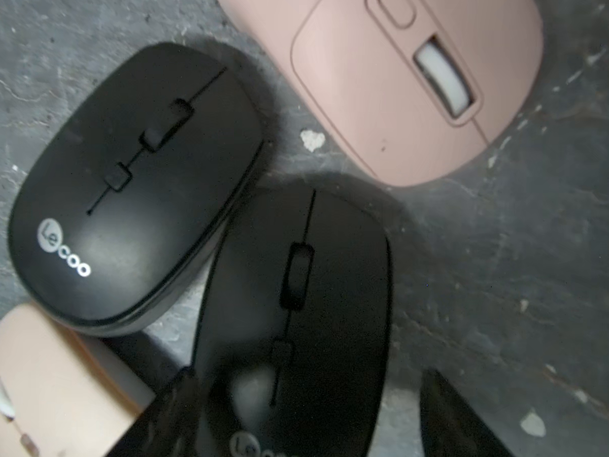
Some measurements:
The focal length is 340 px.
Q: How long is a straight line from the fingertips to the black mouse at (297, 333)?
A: about 14 mm
